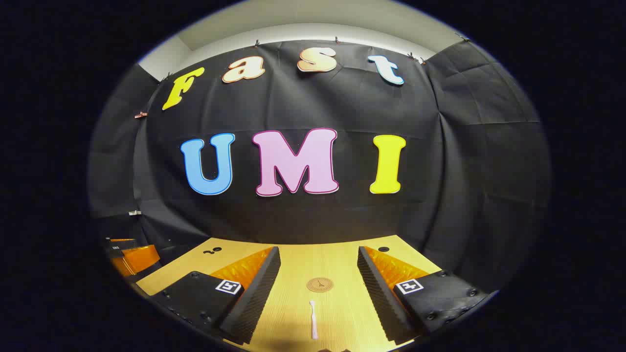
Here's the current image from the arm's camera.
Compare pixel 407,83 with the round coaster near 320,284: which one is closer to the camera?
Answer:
The round coaster near 320,284.
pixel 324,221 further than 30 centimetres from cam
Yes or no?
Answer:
Yes.
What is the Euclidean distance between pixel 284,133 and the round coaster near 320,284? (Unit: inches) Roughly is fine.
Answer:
26 inches.
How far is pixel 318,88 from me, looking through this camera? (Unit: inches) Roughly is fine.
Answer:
24 inches.
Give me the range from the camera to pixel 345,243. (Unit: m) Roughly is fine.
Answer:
0.75 metres.
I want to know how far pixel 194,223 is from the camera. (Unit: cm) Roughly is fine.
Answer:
67 centimetres.
